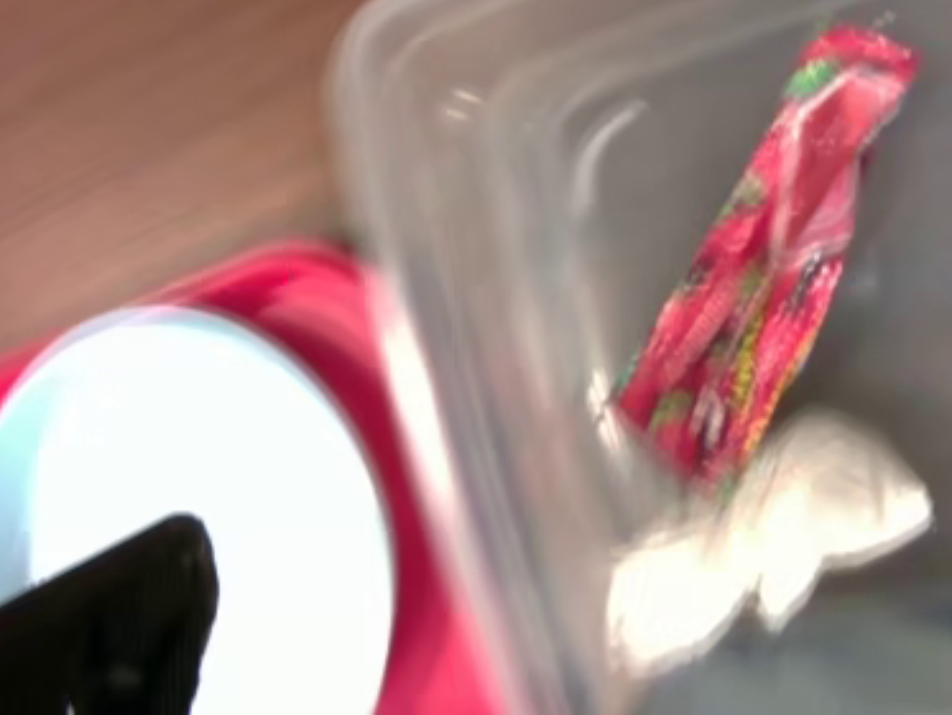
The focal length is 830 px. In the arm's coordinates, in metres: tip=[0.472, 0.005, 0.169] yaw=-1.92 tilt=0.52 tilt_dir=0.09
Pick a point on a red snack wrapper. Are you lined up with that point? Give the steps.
Red snack wrapper: pixel (715, 368)
Where the gripper would land: (720, 398)
Gap right in the picture: about -0.002 m
Gap up in the picture: about 0.008 m
Picture right, in the arm's axes = (cos(yaw), sin(yaw)) = (cos(-1.92), sin(-1.92)) = (-0.342, -0.940)
Picture up, in the arm's axes = (-sin(yaw), cos(yaw)) = (0.940, -0.342)
Move = gap right * picture right + gap up * picture up = -0.002 * (-0.342, -0.940) + 0.008 * (0.940, -0.342) = (0.008, -0.001) m
Goal = tip + move = (0.472, 0.005) + (0.008, -0.001) = (0.480, 0.004) m
Distance to move = sqrt(0.008^2 + (-0.001)^2) = 0.008 m
Lined up (within 0.02 m)? 0.008 < 0.02, so yes
